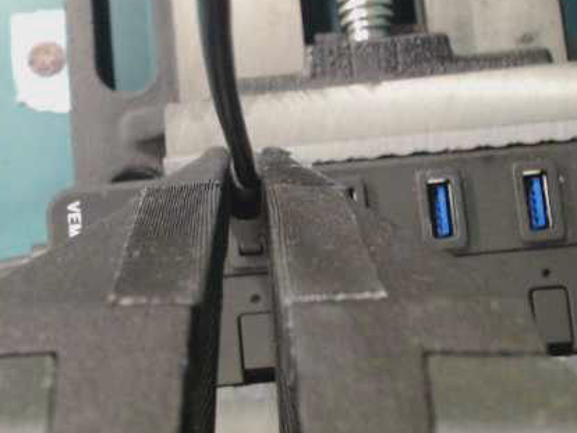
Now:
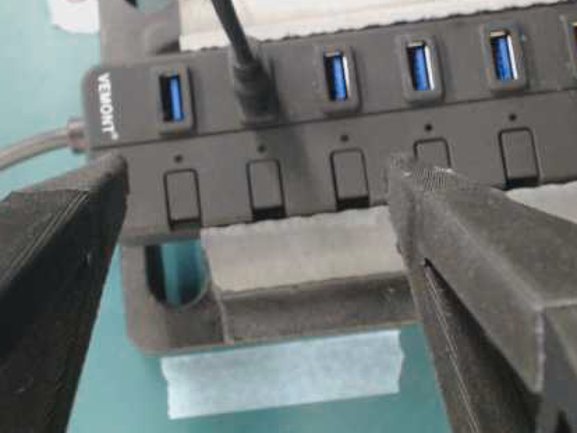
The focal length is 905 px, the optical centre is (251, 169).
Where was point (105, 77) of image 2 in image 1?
[75, 205]
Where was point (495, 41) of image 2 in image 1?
[528, 180]
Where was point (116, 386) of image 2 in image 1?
out of view
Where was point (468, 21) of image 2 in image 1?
[499, 155]
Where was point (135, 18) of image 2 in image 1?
[112, 103]
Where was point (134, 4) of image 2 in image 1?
[111, 85]
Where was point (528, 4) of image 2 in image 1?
[568, 138]
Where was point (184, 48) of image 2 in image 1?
[169, 171]
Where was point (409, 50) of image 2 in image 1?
[429, 187]
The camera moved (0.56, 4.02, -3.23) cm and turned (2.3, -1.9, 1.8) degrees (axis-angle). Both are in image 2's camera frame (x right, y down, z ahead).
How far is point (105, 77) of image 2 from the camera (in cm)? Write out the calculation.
Match in image 1: (75, 205)
Lens distortion: small
With the camera's turn undone = (75, 205) rotated by (-2.3, 1.9, -1.8) degrees = (107, 246)
Parallax in y = 246 - 77 = 169 px
Pixels from centre = 246 - 169 = 77 px
Depth = (focal length × move down - pixels from centre × move ahead) / parallax = (905 × 4.02 - 77 × (-3.23)) / 169 = (3638.1 - (-248.71)) / 169 = 3886.81 / 169 = 23.0 cm
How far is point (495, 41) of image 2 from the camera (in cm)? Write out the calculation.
Match in image 1: (528, 180)
Lens distortion: small
With the camera's turn undone = (528, 180) rotated by (-2.3, 1.9, -1.8) degrees = (562, 207)
Parallax in y = 207 - 41 = 166 px
Pixels from centre = 207 - 169 = 38 px
Depth = (focal length × move down - pixels from centre × move ahead) / parallax = (905 × 4.02 - 38 × (-3.23)) / 166 = (3638.1 - (-122.74)) / 166 = 3760.84 / 166 = 22.7 cm
